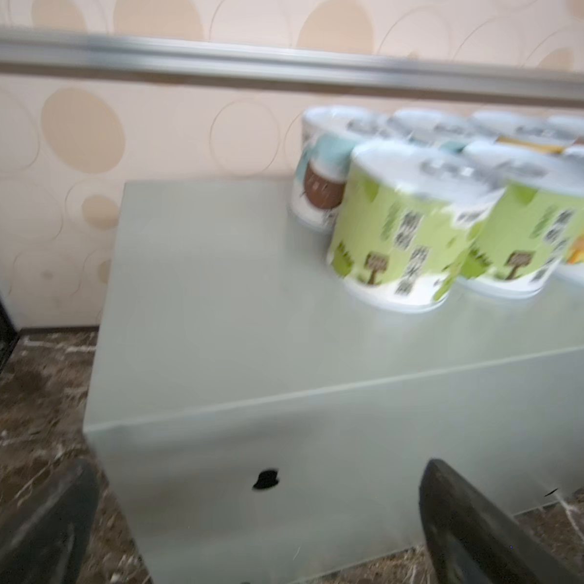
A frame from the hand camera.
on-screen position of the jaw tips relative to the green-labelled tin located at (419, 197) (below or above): below
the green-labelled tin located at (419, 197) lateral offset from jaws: 7.3 cm right
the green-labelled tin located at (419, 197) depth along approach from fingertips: 8.3 cm
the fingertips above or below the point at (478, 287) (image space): below
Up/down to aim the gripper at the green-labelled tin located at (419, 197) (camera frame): up
